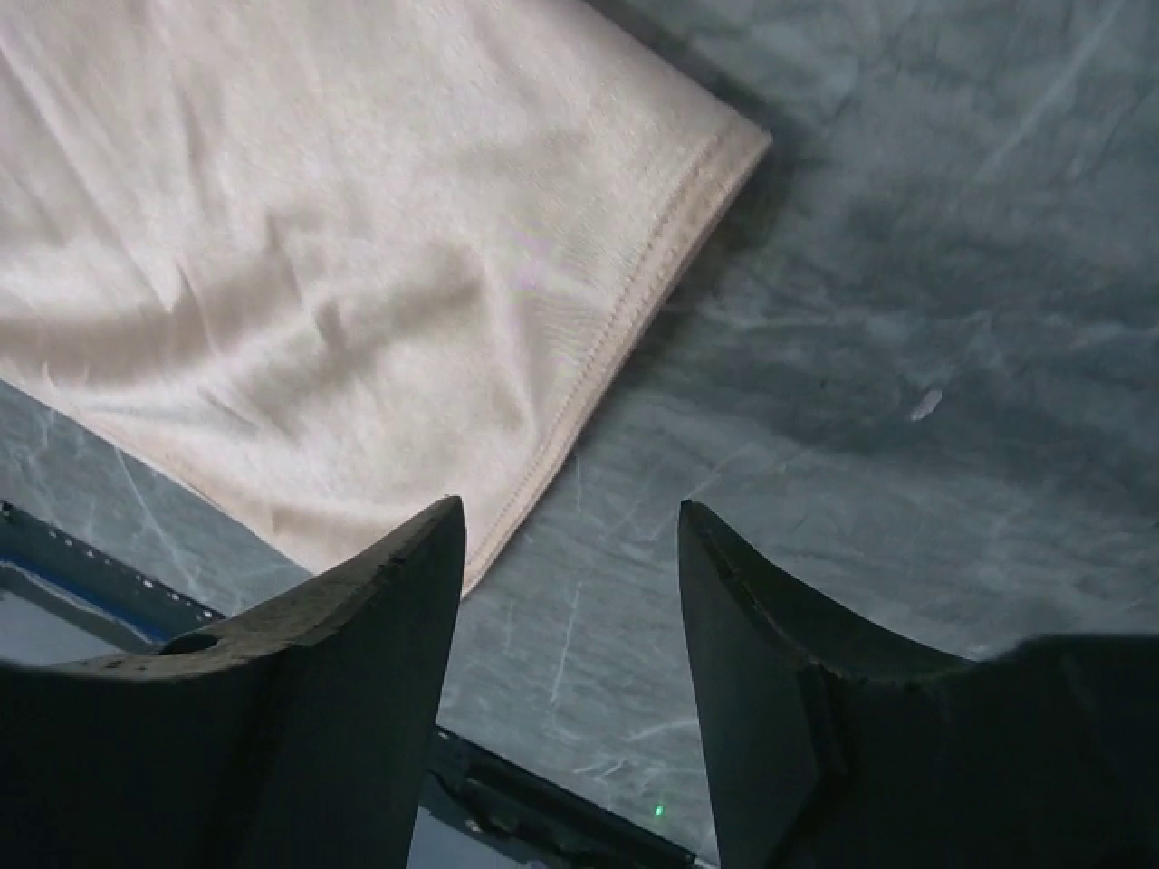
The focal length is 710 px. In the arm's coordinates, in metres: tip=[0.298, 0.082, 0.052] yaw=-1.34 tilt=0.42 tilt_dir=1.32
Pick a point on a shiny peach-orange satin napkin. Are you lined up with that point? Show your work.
Shiny peach-orange satin napkin: at (339, 254)
Going straight down, the gripper lands at: (633, 408)
Error right in the image ~ -0.080 m
Error up in the image ~ 0.029 m
Image right, in the arm's axes = (cos(yaw), sin(yaw)) = (cos(-1.34), sin(-1.34)) = (0.229, -0.973)
Image up, in the arm's axes = (-sin(yaw), cos(yaw)) = (0.973, 0.229)
Move = error right * image right + error up * image up = -0.080 * (0.229, -0.973) + 0.029 * (0.973, 0.229) = (0.010, 0.084) m
Goal = tip + move = (0.298, 0.082) + (0.010, 0.084) = (0.308, 0.166) m
Distance to move = sqrt(0.010**2 + 0.084**2) = 0.085 m
Lined up (within 0.02 m)? 0.085 >= 0.02, so no
